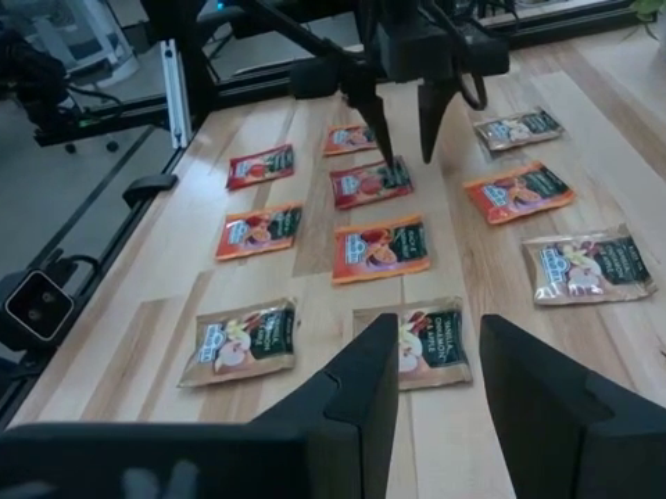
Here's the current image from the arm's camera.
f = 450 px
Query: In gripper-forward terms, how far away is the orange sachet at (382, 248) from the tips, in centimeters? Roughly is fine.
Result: 24 cm
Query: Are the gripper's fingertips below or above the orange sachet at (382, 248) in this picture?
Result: below
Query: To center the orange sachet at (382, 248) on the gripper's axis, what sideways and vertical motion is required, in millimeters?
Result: 23 mm left and 69 mm down
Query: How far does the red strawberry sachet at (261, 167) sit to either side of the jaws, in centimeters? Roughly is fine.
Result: 16 cm left
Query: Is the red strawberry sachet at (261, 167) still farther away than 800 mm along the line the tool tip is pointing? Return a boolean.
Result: false
